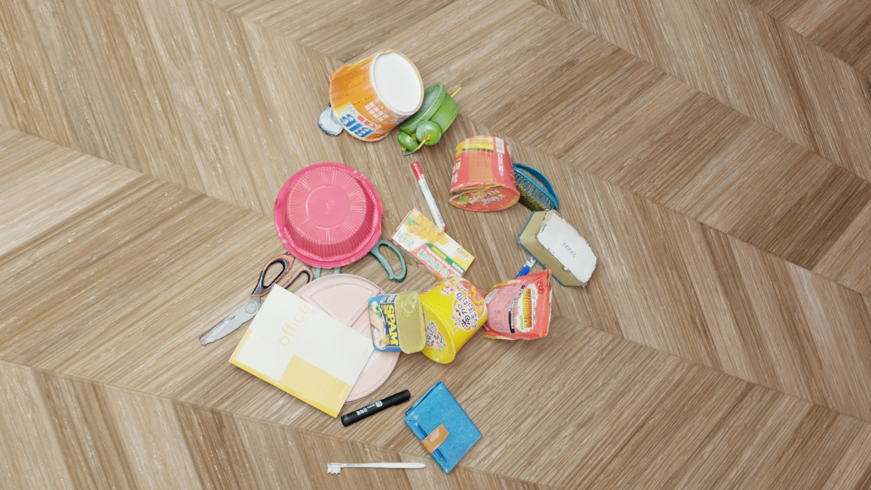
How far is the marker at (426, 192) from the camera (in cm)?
121.1
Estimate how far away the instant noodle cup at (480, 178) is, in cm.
120.7
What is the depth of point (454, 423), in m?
1.123
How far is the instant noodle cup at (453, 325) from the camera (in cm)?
113.1
